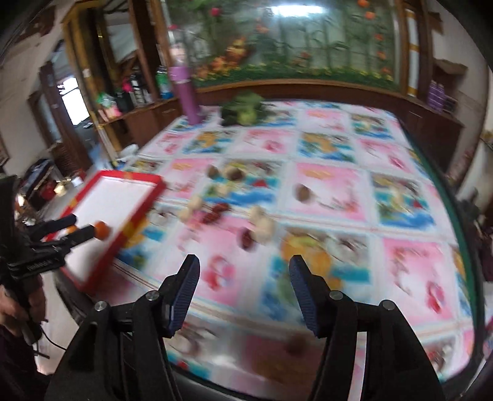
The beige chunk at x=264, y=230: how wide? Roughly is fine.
About 2 centimetres.
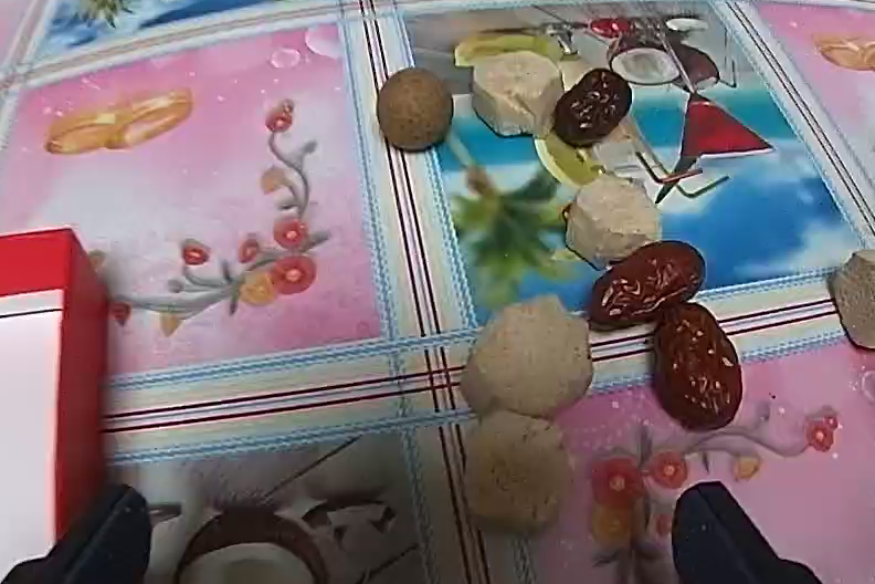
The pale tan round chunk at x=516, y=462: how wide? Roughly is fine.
About 2 centimetres.
